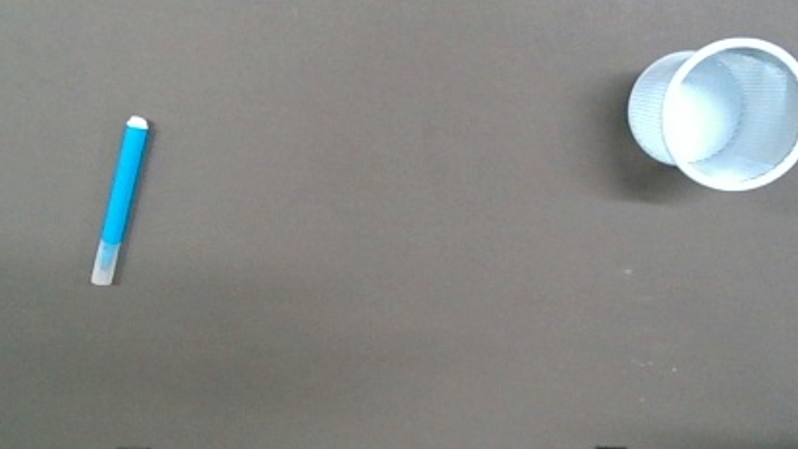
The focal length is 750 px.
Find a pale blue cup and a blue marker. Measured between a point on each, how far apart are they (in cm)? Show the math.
Pale blue cup: pixel (721, 110), depth ≈ 52.4 cm
Blue marker: pixel (135, 130), depth ≈ 55.5 cm
Offset in the image plane ≈ 42.4 cm
Depth offset = 55.5 - 52.4 = 3.1 cm
Distance = sqrt(offset in the image plane^2 + depth offset^2) = sqrt(42.4^2 + 3.1^2) = 42.5 cm
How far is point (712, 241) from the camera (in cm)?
55.3
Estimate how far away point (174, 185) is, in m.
0.568
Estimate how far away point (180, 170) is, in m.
0.566
